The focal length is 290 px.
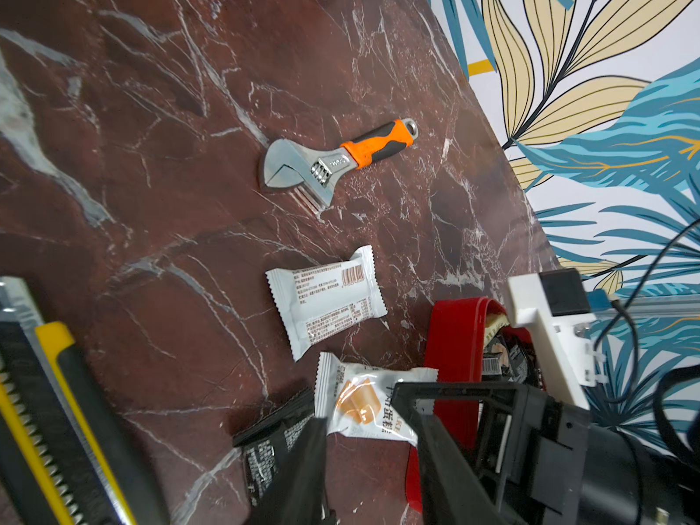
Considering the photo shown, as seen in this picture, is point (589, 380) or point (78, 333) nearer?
point (78, 333)

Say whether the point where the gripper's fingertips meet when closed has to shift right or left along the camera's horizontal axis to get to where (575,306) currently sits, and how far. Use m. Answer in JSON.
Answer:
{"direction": "right", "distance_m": 0.137}

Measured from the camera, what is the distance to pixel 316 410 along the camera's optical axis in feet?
0.658

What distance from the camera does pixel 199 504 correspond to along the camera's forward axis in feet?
0.530

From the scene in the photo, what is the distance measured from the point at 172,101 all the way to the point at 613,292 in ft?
3.139

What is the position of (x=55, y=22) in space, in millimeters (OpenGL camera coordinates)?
(-141, 109, -153)

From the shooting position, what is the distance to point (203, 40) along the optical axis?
0.197 meters

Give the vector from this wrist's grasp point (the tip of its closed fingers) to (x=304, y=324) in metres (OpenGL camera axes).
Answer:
(-0.036, 0.012, -0.102)

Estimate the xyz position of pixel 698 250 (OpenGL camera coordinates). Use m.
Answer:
(0.704, 0.022, -0.542)

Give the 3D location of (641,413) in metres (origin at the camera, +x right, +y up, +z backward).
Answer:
(0.636, -0.308, -0.595)

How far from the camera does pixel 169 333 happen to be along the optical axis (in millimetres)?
164

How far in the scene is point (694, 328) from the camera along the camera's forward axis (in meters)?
0.603

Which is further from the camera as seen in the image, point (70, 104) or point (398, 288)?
point (398, 288)

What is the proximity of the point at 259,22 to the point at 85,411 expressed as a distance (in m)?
0.249

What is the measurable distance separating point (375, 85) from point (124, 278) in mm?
271

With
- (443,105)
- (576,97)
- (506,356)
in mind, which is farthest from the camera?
(576,97)

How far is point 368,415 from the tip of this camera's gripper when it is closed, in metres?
0.121

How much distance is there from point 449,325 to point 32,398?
27.1 cm

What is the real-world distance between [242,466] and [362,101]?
291mm

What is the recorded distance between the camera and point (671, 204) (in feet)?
1.632

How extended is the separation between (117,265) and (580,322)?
264mm

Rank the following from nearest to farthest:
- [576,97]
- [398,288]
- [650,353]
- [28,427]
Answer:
[28,427], [398,288], [576,97], [650,353]

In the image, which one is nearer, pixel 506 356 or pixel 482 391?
pixel 482 391

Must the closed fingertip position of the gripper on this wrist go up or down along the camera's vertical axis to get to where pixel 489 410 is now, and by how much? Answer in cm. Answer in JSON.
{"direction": "down", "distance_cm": 2.9}

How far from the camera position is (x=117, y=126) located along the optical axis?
0.532 feet

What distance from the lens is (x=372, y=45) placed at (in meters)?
0.310

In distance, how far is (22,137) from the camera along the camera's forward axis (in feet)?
0.460
